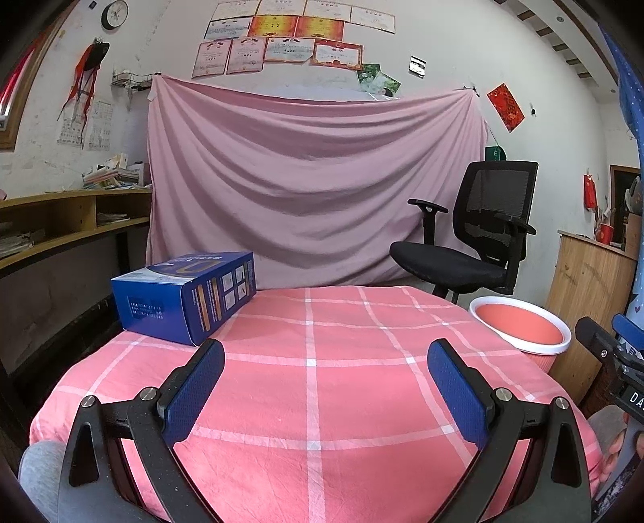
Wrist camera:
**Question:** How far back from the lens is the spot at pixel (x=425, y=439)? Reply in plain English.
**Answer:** The camera is separated from the spot at pixel (x=425, y=439) by 14.2 cm.

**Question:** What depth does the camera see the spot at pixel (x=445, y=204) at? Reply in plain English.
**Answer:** The picture puts the spot at pixel (x=445, y=204) at a depth of 118.8 cm.

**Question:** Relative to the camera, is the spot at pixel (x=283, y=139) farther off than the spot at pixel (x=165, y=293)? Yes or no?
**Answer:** Yes.

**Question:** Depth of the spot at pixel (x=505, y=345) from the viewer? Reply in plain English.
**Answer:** The z-distance from the camera to the spot at pixel (x=505, y=345) is 27.7 cm.

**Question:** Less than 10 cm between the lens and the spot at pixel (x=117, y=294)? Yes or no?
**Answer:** No.

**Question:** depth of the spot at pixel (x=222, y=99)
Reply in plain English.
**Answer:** The camera depth at the spot at pixel (x=222, y=99) is 90.9 cm.

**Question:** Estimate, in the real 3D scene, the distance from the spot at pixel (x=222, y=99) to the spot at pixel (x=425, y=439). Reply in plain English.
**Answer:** A string stretched from the spot at pixel (x=222, y=99) to the spot at pixel (x=425, y=439) would measure 135.0 cm.

